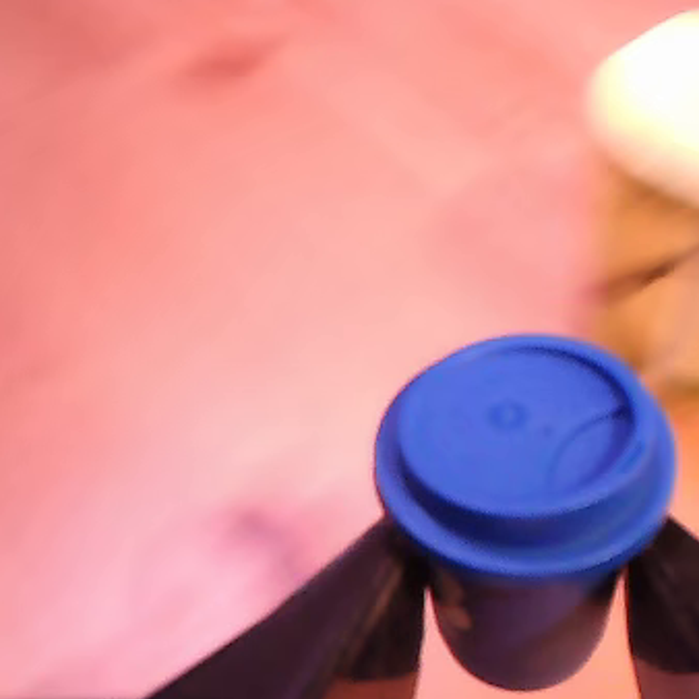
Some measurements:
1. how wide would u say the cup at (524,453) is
~3.1 centimeters
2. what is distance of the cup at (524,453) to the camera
~10.1 centimeters
